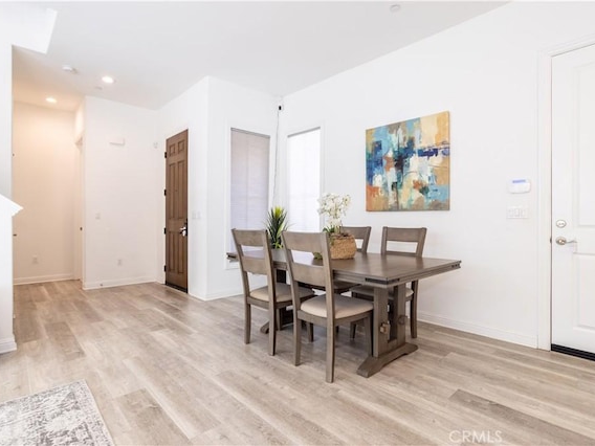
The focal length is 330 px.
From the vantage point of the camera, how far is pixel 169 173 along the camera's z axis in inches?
210

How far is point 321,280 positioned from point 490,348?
5.41 ft

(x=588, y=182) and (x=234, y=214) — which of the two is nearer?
(x=588, y=182)

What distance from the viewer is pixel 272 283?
248 cm

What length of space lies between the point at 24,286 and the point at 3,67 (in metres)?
3.55

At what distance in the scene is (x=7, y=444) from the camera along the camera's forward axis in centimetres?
155

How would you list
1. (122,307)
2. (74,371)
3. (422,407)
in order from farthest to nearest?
1. (122,307)
2. (74,371)
3. (422,407)

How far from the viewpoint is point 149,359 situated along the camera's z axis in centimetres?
247

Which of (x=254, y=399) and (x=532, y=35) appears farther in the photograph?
(x=532, y=35)

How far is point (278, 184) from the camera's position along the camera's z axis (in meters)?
5.04

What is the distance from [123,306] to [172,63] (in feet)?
9.72

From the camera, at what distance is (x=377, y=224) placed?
3710mm

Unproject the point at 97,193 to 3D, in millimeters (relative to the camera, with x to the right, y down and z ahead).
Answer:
(-3066, -460, 5092)

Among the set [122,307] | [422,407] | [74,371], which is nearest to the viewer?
[422,407]

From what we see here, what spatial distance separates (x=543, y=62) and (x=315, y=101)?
2.60 metres

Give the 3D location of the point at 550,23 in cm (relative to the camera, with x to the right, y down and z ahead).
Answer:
(199, -157, 252)

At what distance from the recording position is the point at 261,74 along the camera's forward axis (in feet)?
13.9

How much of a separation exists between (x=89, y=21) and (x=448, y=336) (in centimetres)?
436

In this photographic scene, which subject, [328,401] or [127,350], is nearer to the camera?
[328,401]

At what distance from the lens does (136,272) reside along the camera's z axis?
543 centimetres

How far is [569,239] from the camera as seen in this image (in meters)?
2.46

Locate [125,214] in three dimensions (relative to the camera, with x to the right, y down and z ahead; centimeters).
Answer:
(-280, -15, 537)

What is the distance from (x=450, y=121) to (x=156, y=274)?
4.98 meters
